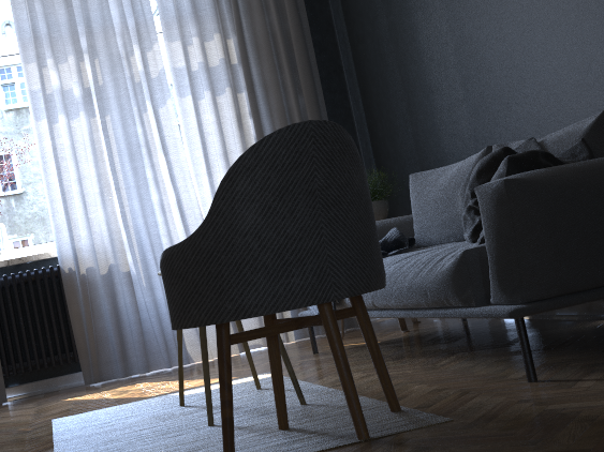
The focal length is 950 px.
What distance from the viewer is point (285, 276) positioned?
237 cm

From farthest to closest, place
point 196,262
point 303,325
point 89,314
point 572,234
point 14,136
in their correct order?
point 14,136
point 89,314
point 572,234
point 303,325
point 196,262

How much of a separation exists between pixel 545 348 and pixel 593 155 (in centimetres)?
71

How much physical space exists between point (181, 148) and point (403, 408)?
11.1ft

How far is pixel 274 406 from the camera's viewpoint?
3.25m

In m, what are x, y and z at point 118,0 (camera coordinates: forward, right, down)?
(5.76, -1.12, -1.39)

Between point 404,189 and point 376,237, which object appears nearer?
point 376,237

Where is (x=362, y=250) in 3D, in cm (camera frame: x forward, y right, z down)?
(250, 15, 6)

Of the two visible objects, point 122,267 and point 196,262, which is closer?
point 196,262

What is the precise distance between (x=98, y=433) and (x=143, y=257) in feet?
7.69

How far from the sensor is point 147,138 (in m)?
5.71

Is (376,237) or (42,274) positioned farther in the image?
(42,274)

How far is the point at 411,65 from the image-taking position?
5339 mm

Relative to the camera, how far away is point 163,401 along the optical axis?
13.2 ft

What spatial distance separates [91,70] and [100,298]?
139 cm

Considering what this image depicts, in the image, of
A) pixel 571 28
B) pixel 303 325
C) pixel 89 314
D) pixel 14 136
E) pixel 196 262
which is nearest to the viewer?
pixel 196 262

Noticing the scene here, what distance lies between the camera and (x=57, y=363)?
5.58 m

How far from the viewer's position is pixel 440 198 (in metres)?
4.36

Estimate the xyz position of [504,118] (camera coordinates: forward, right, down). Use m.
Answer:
(4.49, 0.92, -0.50)

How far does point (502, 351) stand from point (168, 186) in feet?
9.08

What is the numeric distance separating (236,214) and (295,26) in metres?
3.89

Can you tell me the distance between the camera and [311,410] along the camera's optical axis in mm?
3008

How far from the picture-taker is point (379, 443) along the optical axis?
2.32 metres
